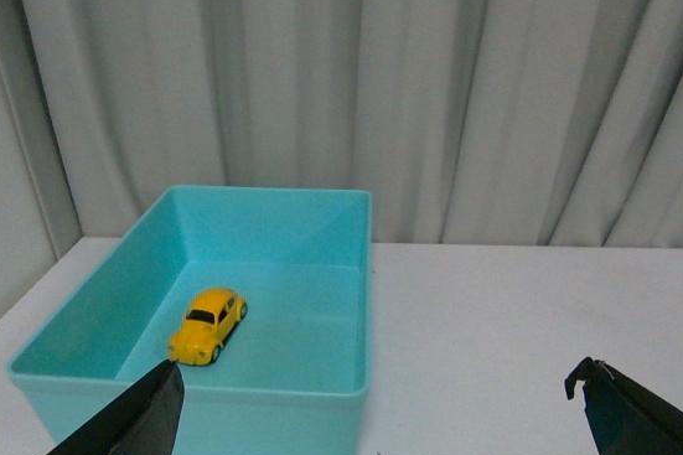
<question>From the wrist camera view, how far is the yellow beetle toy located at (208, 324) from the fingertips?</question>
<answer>357 mm</answer>
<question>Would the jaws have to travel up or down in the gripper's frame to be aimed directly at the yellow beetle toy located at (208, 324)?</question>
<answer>down</answer>
